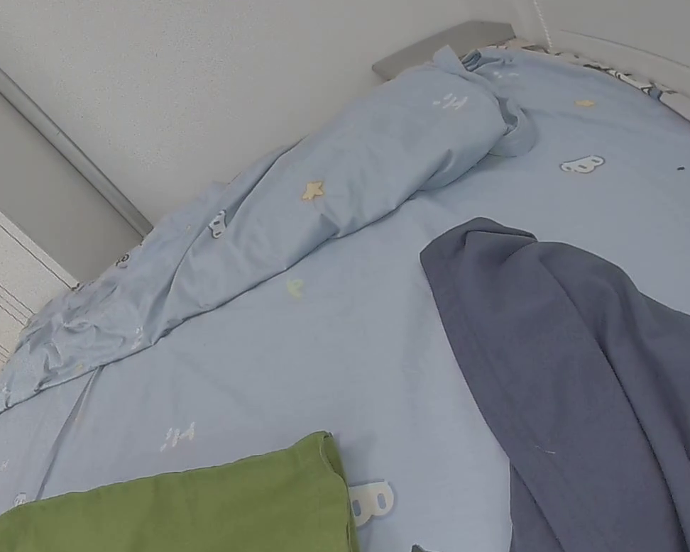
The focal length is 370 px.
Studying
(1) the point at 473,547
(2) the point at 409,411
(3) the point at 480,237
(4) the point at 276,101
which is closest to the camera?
(1) the point at 473,547

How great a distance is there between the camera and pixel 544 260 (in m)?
0.281

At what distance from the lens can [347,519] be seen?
20.5 centimetres

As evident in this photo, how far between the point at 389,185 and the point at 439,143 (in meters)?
0.082

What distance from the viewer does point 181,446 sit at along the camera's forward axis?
1.090 ft

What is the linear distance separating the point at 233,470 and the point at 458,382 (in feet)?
0.614

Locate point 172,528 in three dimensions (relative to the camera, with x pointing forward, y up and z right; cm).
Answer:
(22.9, -20.4, -13.4)

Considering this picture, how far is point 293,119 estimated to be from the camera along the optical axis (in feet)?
4.606

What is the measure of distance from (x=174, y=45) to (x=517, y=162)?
1.274m

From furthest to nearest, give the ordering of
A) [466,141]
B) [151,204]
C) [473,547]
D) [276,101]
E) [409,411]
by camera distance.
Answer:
[151,204]
[276,101]
[466,141]
[409,411]
[473,547]

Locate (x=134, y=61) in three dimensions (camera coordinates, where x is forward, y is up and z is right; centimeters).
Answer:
(119.1, 85.5, -70.2)

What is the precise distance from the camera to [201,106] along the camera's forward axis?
133.2cm

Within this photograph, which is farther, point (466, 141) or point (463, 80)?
point (463, 80)

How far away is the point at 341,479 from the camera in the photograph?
23.0 centimetres

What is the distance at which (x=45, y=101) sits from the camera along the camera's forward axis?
1.174 m

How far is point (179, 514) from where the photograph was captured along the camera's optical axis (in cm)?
23.6

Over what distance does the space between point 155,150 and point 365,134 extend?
3.939ft

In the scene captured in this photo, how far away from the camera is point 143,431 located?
378 millimetres

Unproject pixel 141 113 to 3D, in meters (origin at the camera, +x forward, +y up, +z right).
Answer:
(1.301, 0.687, -0.738)

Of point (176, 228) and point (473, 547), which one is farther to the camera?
point (176, 228)

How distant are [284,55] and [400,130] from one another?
0.990 m

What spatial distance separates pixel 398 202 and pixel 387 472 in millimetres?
340

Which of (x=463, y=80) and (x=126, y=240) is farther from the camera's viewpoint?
(x=126, y=240)
